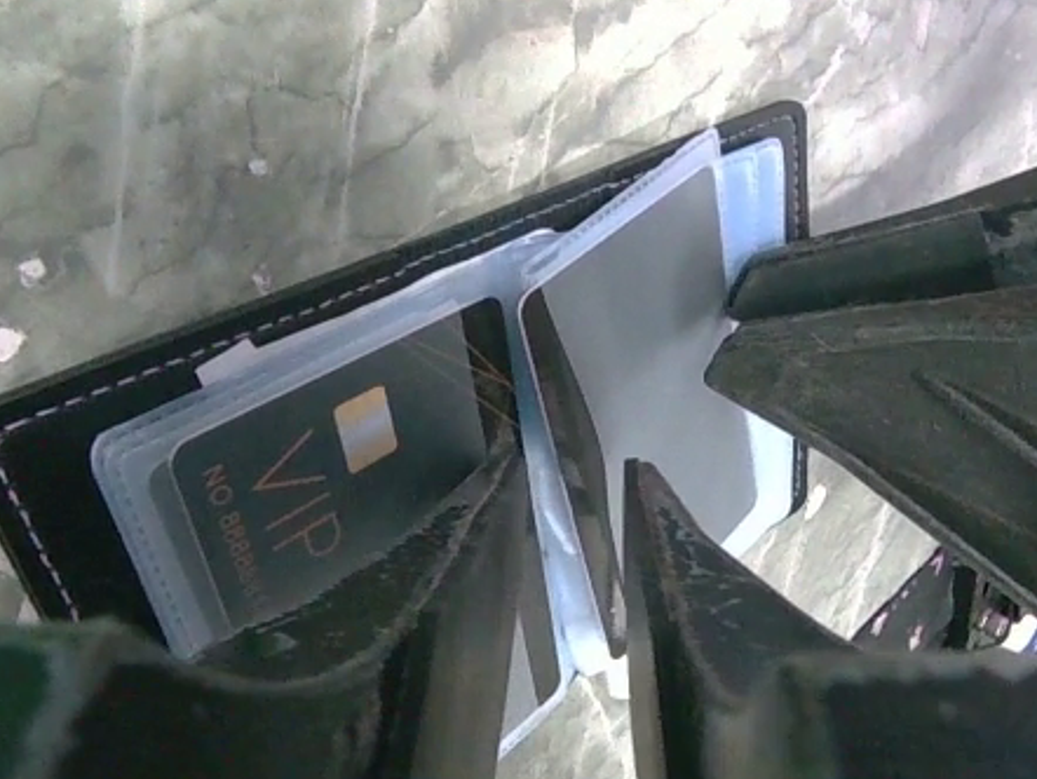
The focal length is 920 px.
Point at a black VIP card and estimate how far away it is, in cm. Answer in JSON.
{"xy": [299, 491], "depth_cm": 12.4}
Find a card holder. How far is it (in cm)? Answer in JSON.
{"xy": [24, 444], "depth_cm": 10.3}
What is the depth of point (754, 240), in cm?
18.8
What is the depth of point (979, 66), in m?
0.248
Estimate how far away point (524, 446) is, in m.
0.156
